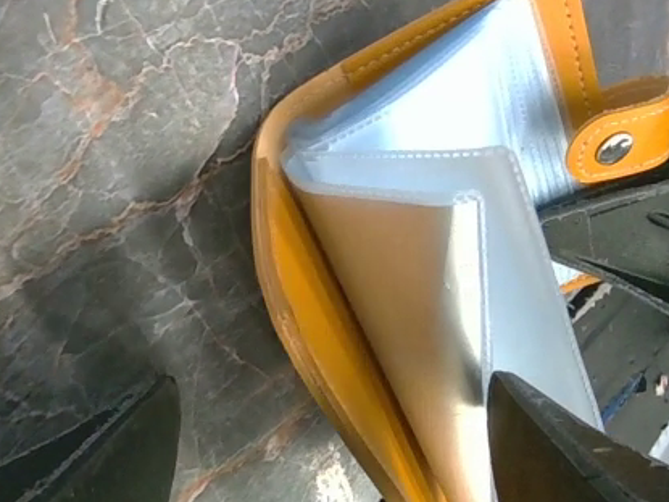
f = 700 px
What's the range from the camera to the surface at (68, 455)?
A. 56.2 cm
B. 9.8 cm
C. 17.6 cm
D. 31.4 cm
B
What's the range from the camera to the surface at (427, 181)?
A. 13.8 cm
B. 19.4 cm
C. 27.2 cm
A
What's the range from the camera to the surface at (266, 436)?
A. 24.8 cm
B. 35.4 cm
C. 17.3 cm
D. 12.1 cm
C
What's the range from the camera to the surface at (211, 79)?
A. 15.5 cm
B. 5.4 cm
C. 9.1 cm
A
What's the range from the camera to the surface at (261, 304)?
A. 30.0 cm
B. 16.9 cm
C. 9.6 cm
D. 5.4 cm
B
